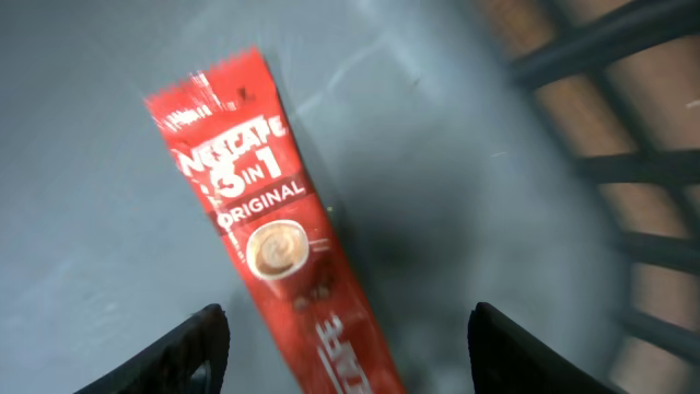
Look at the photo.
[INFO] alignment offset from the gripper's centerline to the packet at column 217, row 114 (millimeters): 38 to the left, 49 up
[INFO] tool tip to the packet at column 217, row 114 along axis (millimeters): 31
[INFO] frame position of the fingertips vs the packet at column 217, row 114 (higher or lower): lower
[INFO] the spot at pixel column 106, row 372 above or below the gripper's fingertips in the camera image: below
